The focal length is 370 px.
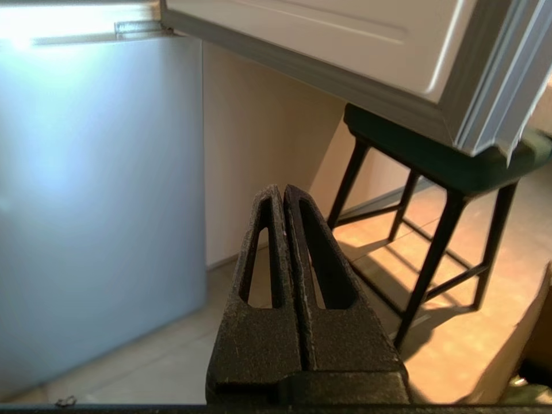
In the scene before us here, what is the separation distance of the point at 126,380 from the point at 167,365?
0.376 ft

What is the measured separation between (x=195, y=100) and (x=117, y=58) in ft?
0.66

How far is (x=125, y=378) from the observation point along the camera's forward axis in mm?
979

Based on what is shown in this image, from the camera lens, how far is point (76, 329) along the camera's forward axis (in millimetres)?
897

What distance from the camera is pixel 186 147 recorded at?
2.880ft

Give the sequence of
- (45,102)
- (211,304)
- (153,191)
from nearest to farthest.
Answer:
(45,102) < (153,191) < (211,304)

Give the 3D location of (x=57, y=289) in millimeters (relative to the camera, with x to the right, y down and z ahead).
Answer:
(-500, 188, 807)

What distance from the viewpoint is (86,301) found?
880mm

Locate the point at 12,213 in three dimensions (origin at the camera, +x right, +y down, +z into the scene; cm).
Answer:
(-50.0, 1.1, 66.5)

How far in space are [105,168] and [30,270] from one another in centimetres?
26.5

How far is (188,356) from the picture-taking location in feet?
3.48

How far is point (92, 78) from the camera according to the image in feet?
2.16

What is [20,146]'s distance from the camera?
0.62 meters

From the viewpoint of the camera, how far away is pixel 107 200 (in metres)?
0.80

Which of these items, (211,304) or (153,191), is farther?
(211,304)

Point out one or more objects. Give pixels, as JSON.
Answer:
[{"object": "black-legged stool", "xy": [428, 229]}]

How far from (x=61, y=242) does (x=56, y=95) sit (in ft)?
1.02

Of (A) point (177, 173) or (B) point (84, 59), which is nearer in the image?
(B) point (84, 59)
